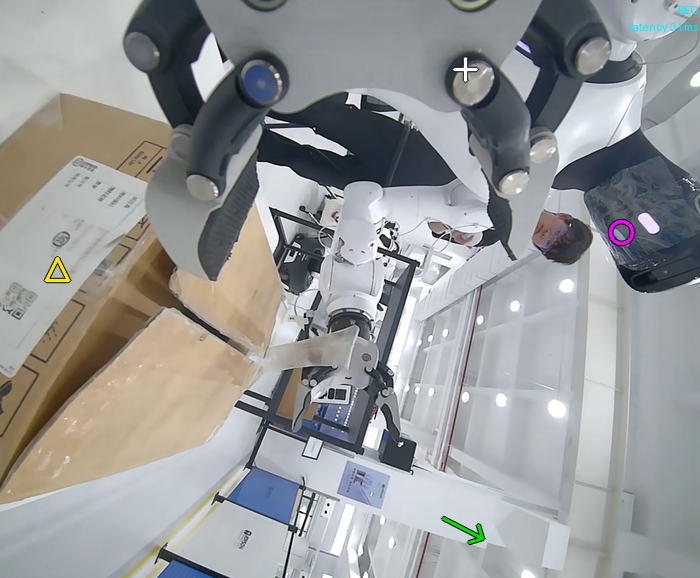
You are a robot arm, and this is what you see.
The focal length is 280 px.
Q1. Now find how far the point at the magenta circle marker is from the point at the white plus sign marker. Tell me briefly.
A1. I get 23.1 inches.

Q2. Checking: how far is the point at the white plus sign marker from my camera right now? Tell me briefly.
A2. Roughly 2.0 inches.

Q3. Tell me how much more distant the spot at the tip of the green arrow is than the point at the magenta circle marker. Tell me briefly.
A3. 115.4 inches behind.

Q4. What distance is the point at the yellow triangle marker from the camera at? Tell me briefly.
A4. Approximately 6.0 inches.

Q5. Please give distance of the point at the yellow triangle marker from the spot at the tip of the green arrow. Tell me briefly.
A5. About 192.5 inches.

